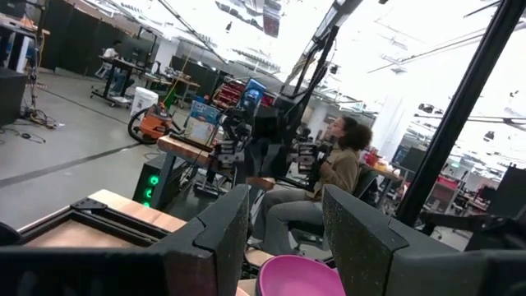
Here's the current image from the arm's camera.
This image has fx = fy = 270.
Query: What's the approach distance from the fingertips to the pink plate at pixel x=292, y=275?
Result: 0.241 m
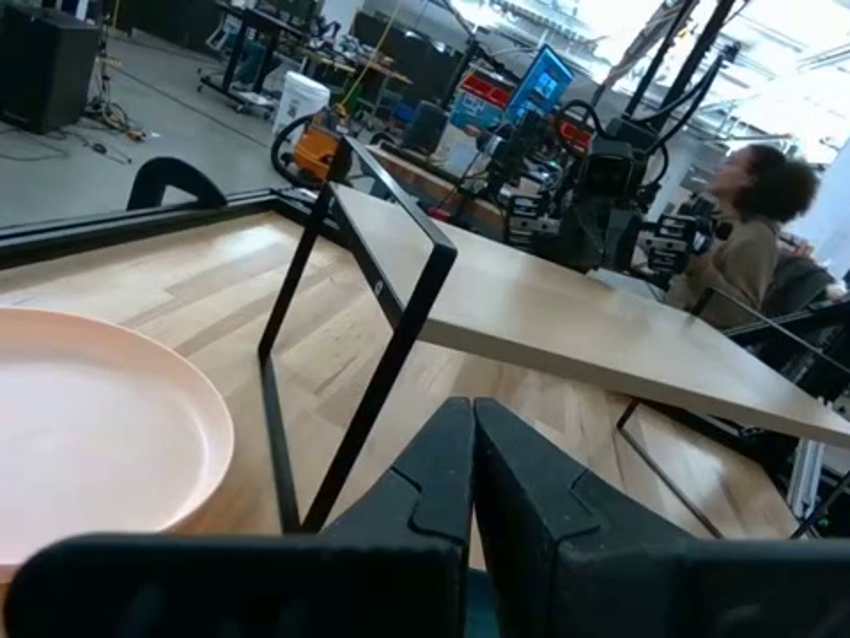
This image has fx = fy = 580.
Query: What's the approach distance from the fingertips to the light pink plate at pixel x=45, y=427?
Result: 0.166 m
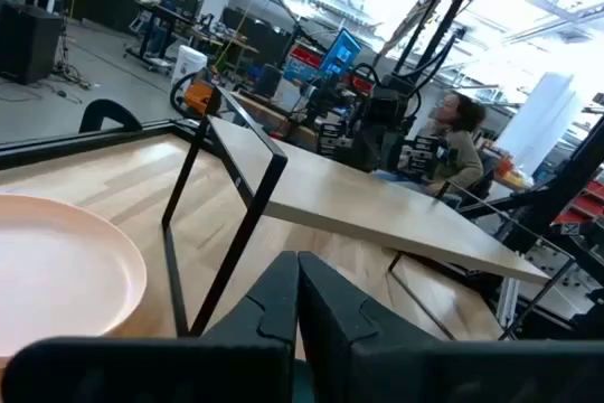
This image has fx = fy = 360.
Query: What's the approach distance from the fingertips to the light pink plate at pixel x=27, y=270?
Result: 0.166 m
